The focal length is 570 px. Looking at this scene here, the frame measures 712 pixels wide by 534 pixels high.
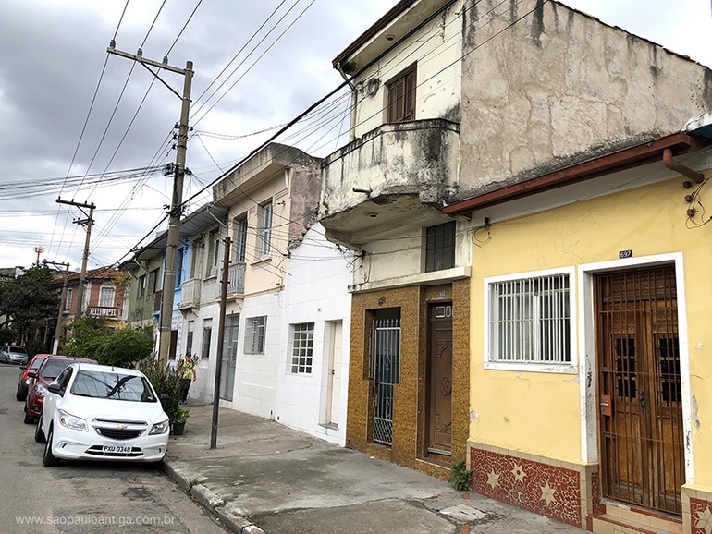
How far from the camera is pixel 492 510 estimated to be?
22.6 ft

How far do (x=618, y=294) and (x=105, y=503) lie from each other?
6523mm

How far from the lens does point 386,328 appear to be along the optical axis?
10523mm

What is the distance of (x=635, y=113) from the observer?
10797 mm

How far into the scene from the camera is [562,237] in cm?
702

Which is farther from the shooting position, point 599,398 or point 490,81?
point 490,81

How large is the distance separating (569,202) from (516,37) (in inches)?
160

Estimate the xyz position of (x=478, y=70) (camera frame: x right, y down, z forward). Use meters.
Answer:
(1.96, -3.15, 9.12)

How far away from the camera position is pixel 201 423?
13742mm

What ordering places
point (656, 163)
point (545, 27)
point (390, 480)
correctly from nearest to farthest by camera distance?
1. point (656, 163)
2. point (390, 480)
3. point (545, 27)

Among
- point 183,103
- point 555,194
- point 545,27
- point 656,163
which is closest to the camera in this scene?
point 656,163

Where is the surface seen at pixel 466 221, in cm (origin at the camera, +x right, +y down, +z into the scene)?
(165, -68, 852)

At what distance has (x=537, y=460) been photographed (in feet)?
22.5

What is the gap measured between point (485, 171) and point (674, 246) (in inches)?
141

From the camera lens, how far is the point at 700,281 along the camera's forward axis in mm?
5504

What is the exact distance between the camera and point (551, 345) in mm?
7020

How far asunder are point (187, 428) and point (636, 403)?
991 cm

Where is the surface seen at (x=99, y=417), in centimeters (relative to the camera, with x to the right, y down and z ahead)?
(-382, 224, 848)

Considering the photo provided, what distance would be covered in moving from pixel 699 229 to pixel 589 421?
2.39m

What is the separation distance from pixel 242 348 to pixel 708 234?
13376mm

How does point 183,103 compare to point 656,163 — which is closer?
point 656,163

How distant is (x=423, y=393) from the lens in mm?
9195

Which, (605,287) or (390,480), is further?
(390,480)
